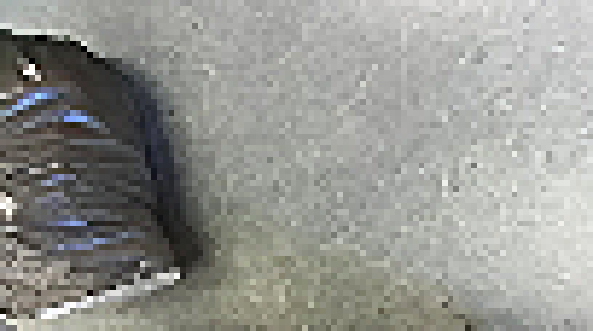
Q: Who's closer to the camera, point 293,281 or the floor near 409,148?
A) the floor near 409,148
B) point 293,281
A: A
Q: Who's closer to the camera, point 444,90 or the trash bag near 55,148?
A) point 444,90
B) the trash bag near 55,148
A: A
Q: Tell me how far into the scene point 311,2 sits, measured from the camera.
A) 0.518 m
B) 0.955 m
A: A
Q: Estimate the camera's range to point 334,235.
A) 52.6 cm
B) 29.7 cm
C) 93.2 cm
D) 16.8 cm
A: A
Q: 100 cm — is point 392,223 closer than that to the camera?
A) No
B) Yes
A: B
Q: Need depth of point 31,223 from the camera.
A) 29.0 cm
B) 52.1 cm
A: B
